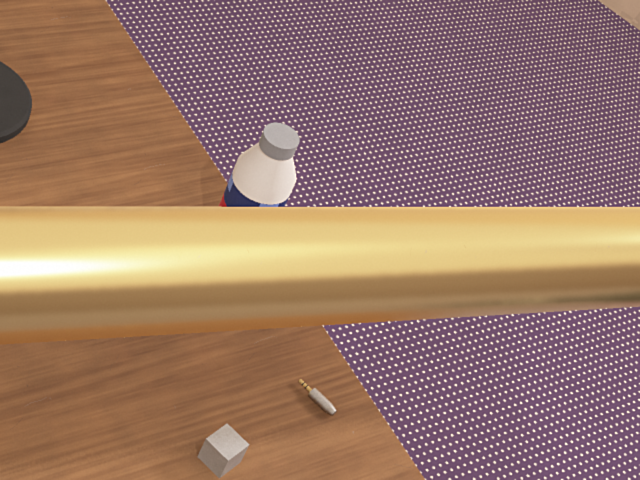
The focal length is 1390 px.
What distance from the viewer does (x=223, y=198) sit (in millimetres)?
1148

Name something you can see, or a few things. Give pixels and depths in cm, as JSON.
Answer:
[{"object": "plug", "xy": [319, 399], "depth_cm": 109.4}]

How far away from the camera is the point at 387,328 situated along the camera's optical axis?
7.869 feet

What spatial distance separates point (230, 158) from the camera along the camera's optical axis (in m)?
2.562

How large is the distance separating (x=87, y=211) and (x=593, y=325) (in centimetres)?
214.7

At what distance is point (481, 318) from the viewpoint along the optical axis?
2.494m

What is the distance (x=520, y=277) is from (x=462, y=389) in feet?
5.737

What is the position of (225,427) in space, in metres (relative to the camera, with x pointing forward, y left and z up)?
(1.025, 0.070, -0.138)

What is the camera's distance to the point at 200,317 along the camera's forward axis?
1.781ft

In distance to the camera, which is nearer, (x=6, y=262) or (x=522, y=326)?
(x=6, y=262)

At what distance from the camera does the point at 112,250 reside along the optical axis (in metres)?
0.515

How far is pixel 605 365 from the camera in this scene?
2518 millimetres

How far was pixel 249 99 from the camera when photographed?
2.696 metres

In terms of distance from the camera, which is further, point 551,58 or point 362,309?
point 551,58

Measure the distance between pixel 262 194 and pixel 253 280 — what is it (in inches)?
22.35

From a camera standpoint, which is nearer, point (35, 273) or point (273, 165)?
point (35, 273)

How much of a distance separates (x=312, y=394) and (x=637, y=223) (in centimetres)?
45.9

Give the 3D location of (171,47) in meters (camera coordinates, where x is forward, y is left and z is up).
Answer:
(2.725, 0.291, 0.378)
